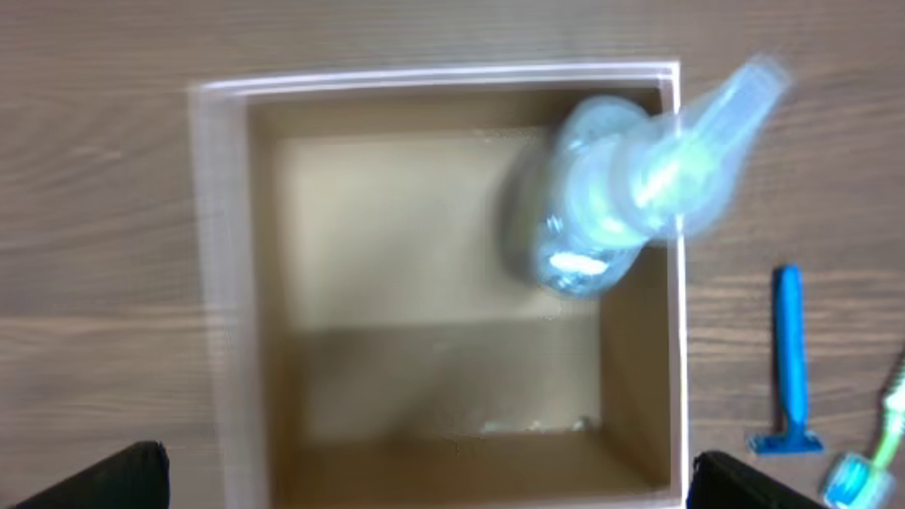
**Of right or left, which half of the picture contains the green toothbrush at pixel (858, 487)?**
right

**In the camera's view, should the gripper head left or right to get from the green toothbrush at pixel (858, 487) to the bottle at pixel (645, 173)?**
left

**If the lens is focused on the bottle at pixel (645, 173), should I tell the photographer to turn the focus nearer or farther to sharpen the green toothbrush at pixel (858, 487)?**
farther

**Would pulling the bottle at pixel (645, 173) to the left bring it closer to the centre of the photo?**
yes

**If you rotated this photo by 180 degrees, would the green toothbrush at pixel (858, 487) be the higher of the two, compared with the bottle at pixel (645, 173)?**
yes

